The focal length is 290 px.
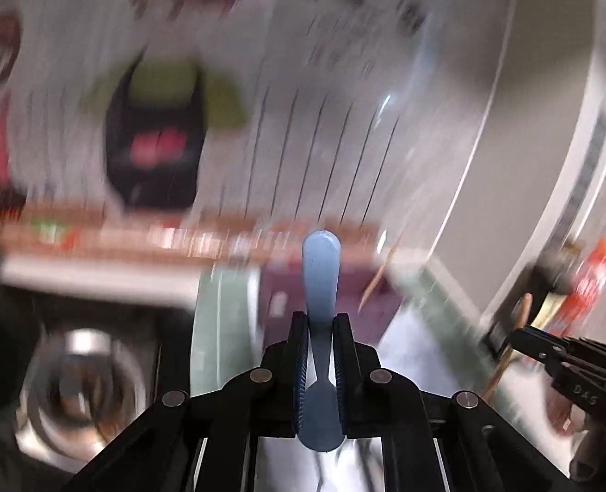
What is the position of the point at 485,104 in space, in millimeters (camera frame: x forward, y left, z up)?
(400, -333, 265)

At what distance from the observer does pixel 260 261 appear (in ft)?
1.608

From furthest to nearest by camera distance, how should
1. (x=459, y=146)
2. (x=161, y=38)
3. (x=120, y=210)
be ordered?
1. (x=459, y=146)
2. (x=120, y=210)
3. (x=161, y=38)

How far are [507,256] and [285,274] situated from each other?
0.357 meters

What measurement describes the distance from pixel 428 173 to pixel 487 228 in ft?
0.482

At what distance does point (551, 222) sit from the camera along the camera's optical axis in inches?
12.67

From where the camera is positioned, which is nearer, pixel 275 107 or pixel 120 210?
pixel 275 107

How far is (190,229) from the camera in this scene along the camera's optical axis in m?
0.444

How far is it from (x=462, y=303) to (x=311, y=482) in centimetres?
40.2

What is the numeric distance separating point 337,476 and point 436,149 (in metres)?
0.511

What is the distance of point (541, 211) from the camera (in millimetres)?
312

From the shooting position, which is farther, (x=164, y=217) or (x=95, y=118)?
(x=164, y=217)

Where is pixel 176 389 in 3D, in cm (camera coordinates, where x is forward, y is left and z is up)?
(28.6, 15.4, -17.1)

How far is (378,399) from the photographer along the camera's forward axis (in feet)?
0.220

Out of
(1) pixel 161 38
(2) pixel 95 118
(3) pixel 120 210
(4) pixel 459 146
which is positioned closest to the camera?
(1) pixel 161 38

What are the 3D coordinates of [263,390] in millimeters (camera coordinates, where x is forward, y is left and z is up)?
(69, 11, -38)

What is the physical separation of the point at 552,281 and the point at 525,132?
0.794 feet

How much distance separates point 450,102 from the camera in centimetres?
39.2

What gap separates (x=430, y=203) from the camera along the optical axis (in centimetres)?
50.5

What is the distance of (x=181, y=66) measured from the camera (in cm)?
30.2

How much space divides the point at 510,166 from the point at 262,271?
43.0 cm

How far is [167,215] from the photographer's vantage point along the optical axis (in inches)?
16.59

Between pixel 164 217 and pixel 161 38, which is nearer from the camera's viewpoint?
pixel 161 38
